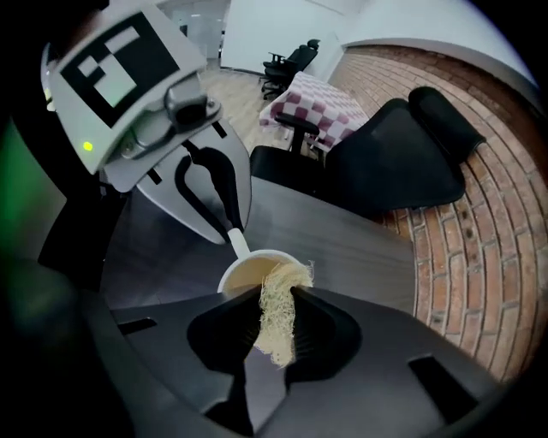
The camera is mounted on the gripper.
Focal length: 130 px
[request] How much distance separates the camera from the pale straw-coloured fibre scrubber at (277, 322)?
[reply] It's about 3.3 inches away.
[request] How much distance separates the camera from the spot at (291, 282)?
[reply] It's about 4.0 inches away.
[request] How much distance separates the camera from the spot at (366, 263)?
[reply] It's about 10.3 inches away.
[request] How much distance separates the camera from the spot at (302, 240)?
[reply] It's about 9.2 inches away.
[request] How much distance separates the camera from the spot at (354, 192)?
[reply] It's about 21.2 inches away.
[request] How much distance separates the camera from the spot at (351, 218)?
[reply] It's about 11.2 inches away.
